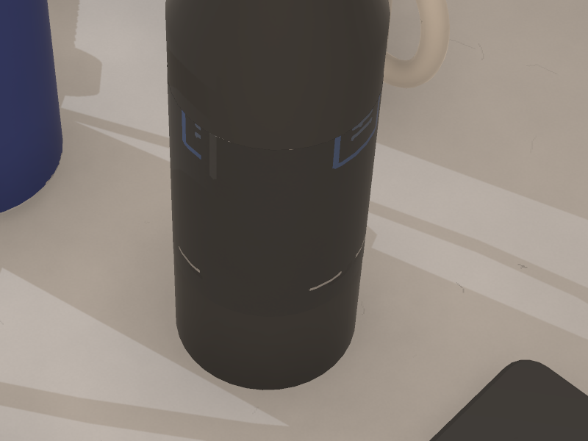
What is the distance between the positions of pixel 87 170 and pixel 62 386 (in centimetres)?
9.2

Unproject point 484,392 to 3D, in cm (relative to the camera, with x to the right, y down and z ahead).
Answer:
(6.0, 5.4, 50.1)

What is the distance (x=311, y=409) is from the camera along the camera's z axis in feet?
1.669

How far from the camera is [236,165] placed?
0.431m

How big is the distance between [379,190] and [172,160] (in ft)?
0.417

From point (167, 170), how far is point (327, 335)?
10.4cm

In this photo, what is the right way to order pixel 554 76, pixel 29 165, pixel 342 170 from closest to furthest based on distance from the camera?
pixel 342 170, pixel 29 165, pixel 554 76

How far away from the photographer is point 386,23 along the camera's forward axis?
42.1cm

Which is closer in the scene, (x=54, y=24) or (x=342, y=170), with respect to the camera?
(x=342, y=170)

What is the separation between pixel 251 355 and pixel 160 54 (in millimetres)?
156

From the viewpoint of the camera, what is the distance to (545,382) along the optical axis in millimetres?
504

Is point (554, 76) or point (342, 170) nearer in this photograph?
point (342, 170)

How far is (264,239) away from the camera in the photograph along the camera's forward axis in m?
0.453

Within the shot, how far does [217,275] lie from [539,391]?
0.110 m

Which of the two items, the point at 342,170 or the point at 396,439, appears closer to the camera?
the point at 342,170

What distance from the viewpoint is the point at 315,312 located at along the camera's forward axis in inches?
19.15

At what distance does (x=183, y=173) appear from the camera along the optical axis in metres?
0.452

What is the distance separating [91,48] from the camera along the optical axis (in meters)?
0.609

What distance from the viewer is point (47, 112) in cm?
53.8

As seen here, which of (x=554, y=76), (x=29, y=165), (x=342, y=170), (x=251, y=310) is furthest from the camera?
(x=554, y=76)

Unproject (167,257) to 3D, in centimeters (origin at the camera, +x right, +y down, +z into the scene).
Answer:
(-4.3, 1.3, 54.6)

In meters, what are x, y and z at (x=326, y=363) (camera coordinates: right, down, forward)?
(0.011, 0.046, 0.514)

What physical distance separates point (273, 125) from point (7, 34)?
0.387ft
